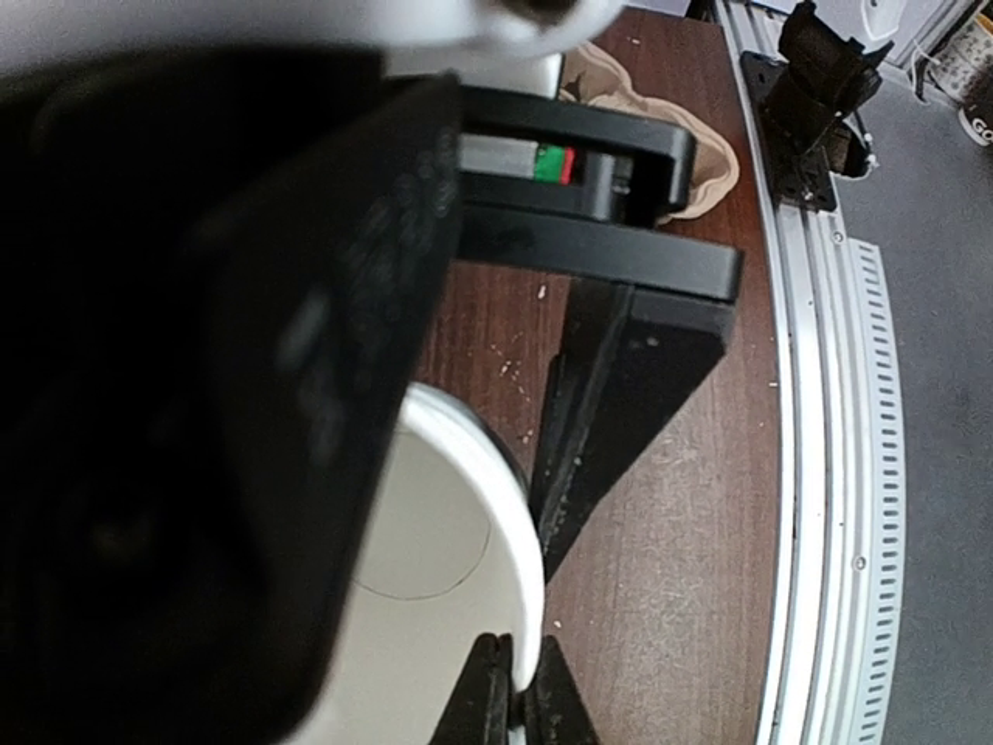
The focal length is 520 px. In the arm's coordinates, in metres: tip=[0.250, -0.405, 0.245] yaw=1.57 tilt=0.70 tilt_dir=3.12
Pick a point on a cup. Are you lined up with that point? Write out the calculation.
Cup: at (450, 573)
Going straight down, the gripper lands at: (509, 571)
Offset right in the image ≈ -0.020 m
Offset up in the image ≈ 0.012 m
Image right, in the arm's axes = (cos(yaw), sin(yaw)) = (cos(1.57), sin(1.57)) = (0.001, 1.000)
Image up, in the arm's axes = (-sin(yaw), cos(yaw)) = (-1.000, 0.001)
Move = offset right × image right + offset up × image up = -0.020 × (0.001, 1.000) + 0.012 × (-1.000, 0.001) = (-0.012, -0.020) m
Target = tip + move = (0.250, -0.405) + (-0.012, -0.020) = (0.238, -0.425) m
Distance to move = √((-0.012)² + (-0.020)²) = 0.023 m
Lined up (within 0.02 m)? 0.023 ≥ 0.02, so no
